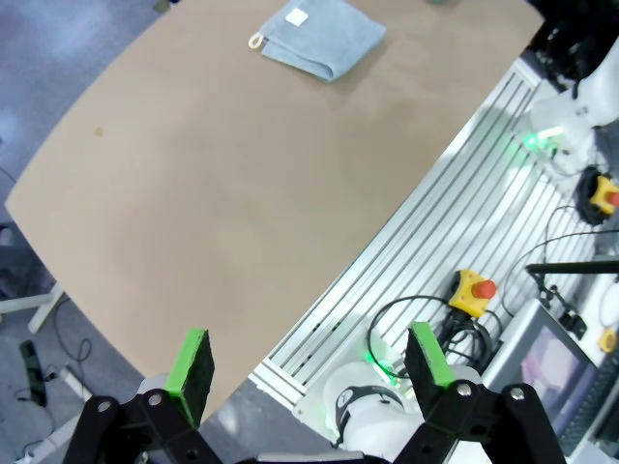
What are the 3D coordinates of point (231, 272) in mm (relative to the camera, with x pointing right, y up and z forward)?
(-123, -53, 554)

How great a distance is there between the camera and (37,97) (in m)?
1.400

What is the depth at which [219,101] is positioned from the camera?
0.567 m

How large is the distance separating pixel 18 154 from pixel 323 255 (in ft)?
6.046

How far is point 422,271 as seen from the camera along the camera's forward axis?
2.336 feet

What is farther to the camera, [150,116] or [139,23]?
[139,23]

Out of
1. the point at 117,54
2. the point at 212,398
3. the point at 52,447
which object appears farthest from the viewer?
the point at 117,54

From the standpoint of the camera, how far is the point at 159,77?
22.17 inches

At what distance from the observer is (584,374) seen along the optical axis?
2.171 ft

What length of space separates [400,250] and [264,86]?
419 mm

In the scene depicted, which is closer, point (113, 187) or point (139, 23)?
point (113, 187)

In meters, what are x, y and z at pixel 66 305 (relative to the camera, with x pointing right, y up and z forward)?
(-1.147, -0.315, 1.367)

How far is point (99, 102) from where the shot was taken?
554 millimetres

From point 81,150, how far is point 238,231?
1.143ft

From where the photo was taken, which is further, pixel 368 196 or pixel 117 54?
pixel 117 54

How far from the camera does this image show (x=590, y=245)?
74.9 centimetres

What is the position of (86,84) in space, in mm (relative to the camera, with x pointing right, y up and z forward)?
(-1137, 793, 1422)

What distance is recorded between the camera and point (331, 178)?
0.571 m

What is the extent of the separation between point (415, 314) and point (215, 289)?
1.355 feet

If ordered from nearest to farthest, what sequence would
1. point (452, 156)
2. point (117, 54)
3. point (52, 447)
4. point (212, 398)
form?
point (212, 398), point (452, 156), point (52, 447), point (117, 54)

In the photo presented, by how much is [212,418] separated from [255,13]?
1.492 metres

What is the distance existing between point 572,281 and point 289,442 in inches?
50.36

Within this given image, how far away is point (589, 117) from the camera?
1.819 feet
